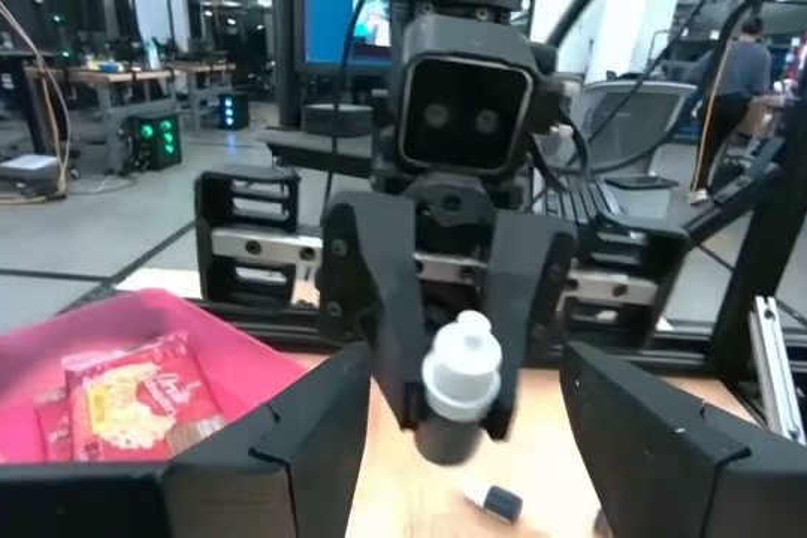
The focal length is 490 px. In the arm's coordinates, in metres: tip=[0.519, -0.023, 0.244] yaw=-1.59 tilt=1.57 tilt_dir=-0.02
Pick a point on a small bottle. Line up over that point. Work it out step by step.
Small bottle: at (464, 359)
Spot straight below the gripper: (464, 358)
Error right in the image ≈ -0.001 m
Error up in the image ≈ -0.003 m
Image right, in the arm's axes = (cos(yaw), sin(yaw)) = (cos(-1.59), sin(-1.59)) = (-0.019, -1.000)
Image up, in the arm's axes = (-sin(yaw), cos(yaw)) = (1.000, -0.019)
Move = error right × image right + error up × image up = -0.001 × (-0.019, -1.000) + (-0.003) × (1.000, -0.019) = (-0.003, 0.001) m
Goal = tip + move = (0.519, -0.023) + (-0.003, 0.001) = (0.516, -0.022) m
Distance to move = √((-0.003)² + 0.001²) = 0.003 m
Lined up already (within 0.02 m)? 0.003 < 0.02, so yes
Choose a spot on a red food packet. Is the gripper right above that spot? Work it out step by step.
Red food packet: at (144, 413)
Spot straight below the gripper: (464, 358)
Error right in the image ≈ -0.217 m
Error up in the image ≈ 0.219 m, after correcting for the viewing angle (in raw pixels, the point is below the landing spot)
Image right, in the arm's axes = (cos(yaw), sin(yaw)) = (cos(-1.59), sin(-1.59)) = (-0.019, -1.000)
Image up, in the arm's axes = (-sin(yaw), cos(yaw)) = (1.000, -0.019)
Move = error right × image right + error up × image up = -0.217 × (-0.019, -1.000) + 0.219 × (1.000, -0.019) = (0.223, 0.213) m
Goal = tip + move = (0.519, -0.023) + (0.223, 0.213) = (0.742, 0.190) m
Distance to move = √(0.223² + 0.213²) = 0.308 m
Lined up (within 0.02 m)? 0.308 ≥ 0.02, so no
